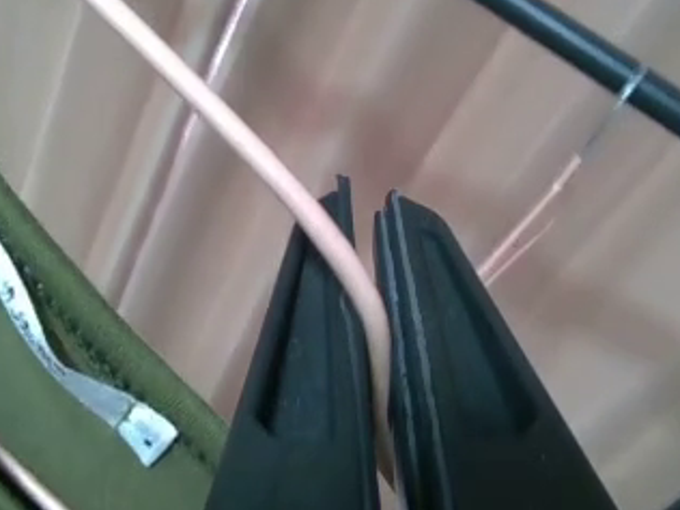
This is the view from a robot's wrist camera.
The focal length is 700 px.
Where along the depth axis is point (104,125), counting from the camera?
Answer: 87.3 cm
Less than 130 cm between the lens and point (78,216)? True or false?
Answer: true
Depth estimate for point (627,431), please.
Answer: 78.9 cm
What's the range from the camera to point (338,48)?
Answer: 70.4 cm
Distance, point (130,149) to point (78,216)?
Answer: 16.3 cm
